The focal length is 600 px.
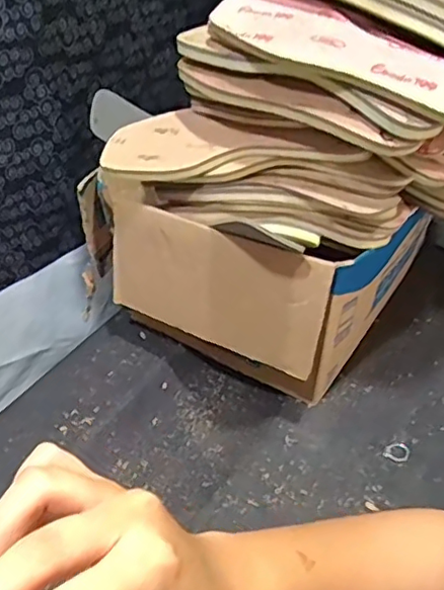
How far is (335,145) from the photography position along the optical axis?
0.505 metres

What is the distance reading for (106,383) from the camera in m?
0.627

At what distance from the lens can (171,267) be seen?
58.6 centimetres

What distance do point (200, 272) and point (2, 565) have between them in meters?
0.405

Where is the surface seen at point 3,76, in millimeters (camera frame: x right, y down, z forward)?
(-249, -248, 681)

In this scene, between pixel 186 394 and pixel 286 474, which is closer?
pixel 286 474

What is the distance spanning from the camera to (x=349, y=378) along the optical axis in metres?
0.641

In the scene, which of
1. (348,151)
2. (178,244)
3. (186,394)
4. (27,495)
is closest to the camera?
(27,495)

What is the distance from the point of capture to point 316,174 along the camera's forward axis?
541mm

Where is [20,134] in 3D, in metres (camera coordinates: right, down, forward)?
(-0.246, -0.196, 0.730)

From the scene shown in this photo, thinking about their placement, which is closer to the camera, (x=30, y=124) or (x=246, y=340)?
(x=246, y=340)

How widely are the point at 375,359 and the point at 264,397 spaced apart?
0.125 metres

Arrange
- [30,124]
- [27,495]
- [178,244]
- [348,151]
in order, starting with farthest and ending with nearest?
1. [30,124]
2. [178,244]
3. [348,151]
4. [27,495]

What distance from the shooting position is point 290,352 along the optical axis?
0.556 m

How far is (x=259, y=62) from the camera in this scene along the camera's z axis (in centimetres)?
49.9

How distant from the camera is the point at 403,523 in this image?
0.367 m

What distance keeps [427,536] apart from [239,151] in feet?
1.138

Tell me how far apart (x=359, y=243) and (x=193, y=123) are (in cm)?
19.8

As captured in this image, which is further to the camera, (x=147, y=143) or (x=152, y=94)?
(x=152, y=94)

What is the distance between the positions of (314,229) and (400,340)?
221 mm

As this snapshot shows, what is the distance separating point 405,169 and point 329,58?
0.105m

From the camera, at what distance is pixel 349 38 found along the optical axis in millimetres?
490

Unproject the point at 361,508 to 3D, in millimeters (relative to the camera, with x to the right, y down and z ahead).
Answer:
(121, 188, 531)
